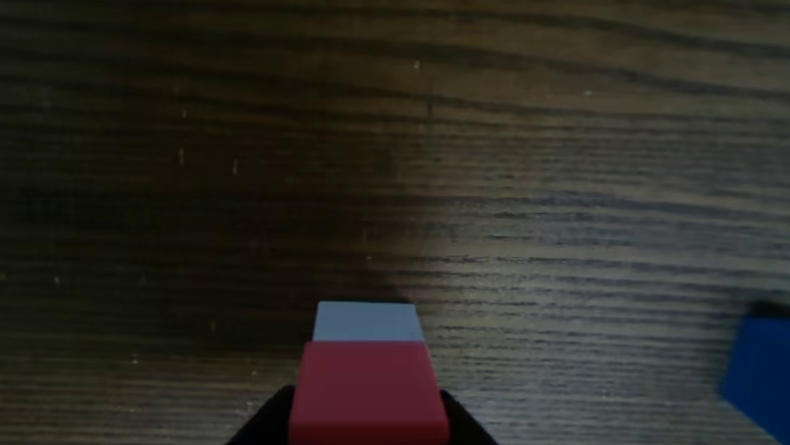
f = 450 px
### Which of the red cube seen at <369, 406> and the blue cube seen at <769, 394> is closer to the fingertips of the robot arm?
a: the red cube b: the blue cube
a

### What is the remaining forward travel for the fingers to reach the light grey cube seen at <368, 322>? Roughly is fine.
2 cm

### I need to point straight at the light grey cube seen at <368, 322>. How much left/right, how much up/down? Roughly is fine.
right 0 cm; up 1 cm

